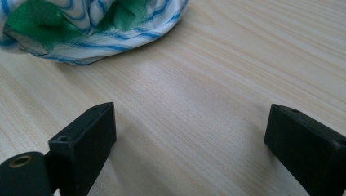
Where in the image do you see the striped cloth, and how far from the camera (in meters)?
[94, 28], 0.129 meters

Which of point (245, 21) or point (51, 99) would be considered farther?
point (245, 21)

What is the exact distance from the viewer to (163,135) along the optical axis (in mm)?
102

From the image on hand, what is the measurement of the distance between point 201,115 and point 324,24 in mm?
135

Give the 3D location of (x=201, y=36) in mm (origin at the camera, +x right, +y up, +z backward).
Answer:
(22, 48, -140)

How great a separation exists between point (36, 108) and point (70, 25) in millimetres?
59

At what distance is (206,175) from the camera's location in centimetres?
9.2

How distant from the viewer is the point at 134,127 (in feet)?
0.34

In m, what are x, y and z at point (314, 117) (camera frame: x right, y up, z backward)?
(0.086, -0.012, -0.107)

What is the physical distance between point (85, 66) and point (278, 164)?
13.6 cm

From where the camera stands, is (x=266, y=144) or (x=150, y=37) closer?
(x=266, y=144)

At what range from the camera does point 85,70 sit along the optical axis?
4.87 inches

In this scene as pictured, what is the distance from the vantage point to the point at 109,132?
0.08 m

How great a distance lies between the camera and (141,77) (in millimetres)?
121

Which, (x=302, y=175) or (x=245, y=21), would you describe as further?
(x=245, y=21)

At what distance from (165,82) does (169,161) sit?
0.05 meters

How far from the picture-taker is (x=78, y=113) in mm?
108

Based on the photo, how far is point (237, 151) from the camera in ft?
0.32
